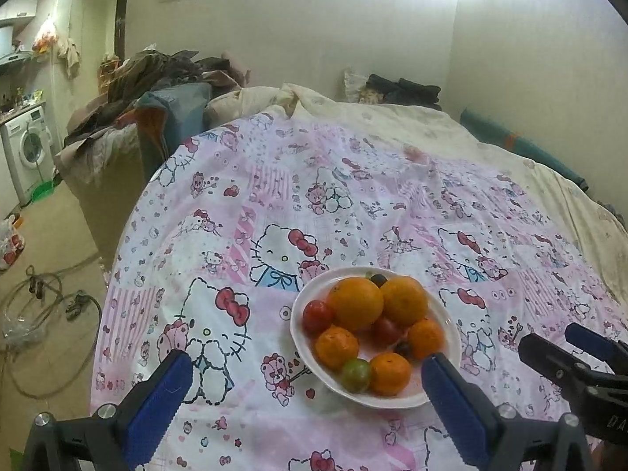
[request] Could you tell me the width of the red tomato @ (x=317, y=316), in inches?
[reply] 1.4 inches
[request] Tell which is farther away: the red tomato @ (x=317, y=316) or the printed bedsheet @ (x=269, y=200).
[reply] the printed bedsheet
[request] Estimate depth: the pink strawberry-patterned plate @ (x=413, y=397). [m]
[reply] 0.226 meters
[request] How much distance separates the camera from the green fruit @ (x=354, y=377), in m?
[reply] 0.230 meters
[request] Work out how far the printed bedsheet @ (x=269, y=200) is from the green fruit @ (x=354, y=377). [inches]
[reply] 13.2 inches
